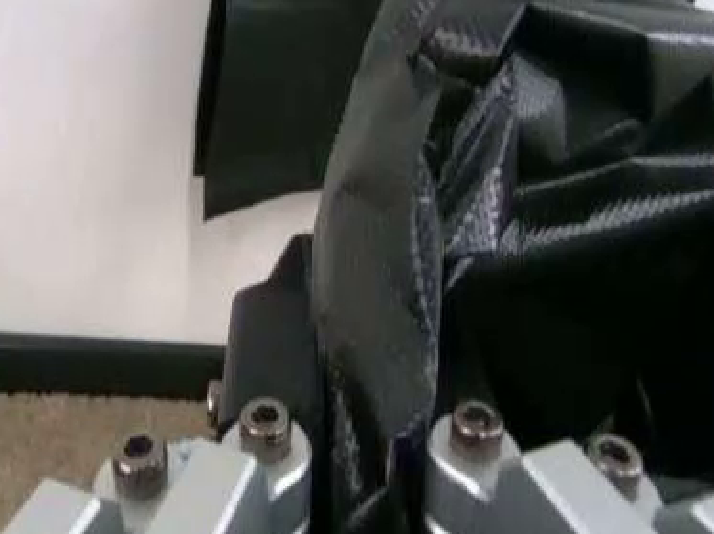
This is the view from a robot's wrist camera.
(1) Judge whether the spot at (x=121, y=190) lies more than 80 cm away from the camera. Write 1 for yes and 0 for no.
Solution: 0
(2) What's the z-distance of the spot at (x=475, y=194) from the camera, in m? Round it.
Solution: About 0.12 m
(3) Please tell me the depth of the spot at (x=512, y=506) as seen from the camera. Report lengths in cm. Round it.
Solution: About 8 cm
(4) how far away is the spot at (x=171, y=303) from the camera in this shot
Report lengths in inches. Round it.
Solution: About 20 in
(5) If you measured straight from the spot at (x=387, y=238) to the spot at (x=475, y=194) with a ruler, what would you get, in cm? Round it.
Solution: About 2 cm
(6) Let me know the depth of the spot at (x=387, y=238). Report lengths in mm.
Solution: About 105 mm
